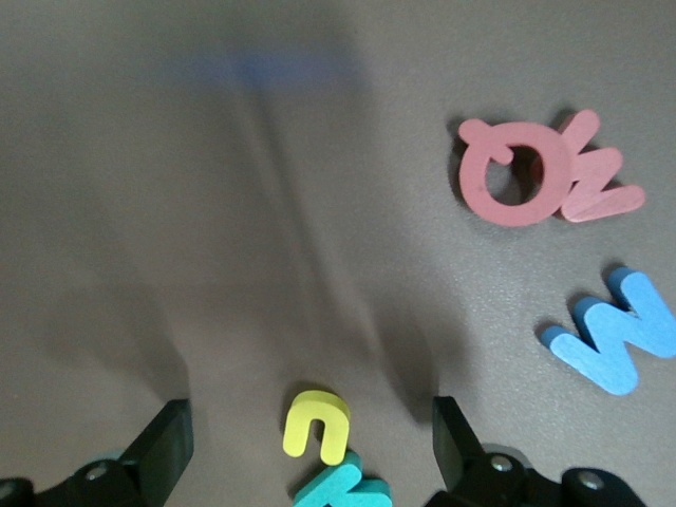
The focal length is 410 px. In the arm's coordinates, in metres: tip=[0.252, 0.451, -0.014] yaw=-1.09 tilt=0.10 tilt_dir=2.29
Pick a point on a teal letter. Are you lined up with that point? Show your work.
Teal letter: at (344, 486)
Where the gripper would land: (313, 403)
Offset right in the picture ≈ 0.013 m
Offset up in the picture ≈ -0.024 m
Picture right, in the arm's axes = (cos(yaw), sin(yaw)) = (cos(-1.09), sin(-1.09)) = (0.462, -0.887)
Picture up, in the arm's axes = (-sin(yaw), cos(yaw)) = (0.887, 0.462)
Move = offset right · picture right + offset up · picture up = 0.013 · (0.462, -0.887) + (-0.024) · (0.887, 0.462) = (-0.015, -0.023) m
New position = tip + move = (0.252, 0.451) + (-0.015, -0.023) = (0.237, 0.428) m
Distance to move = √((-0.015)² + (-0.023)²) = 0.027 m
Lined up (within 0.02 m)? 0.027 ≥ 0.02, so no
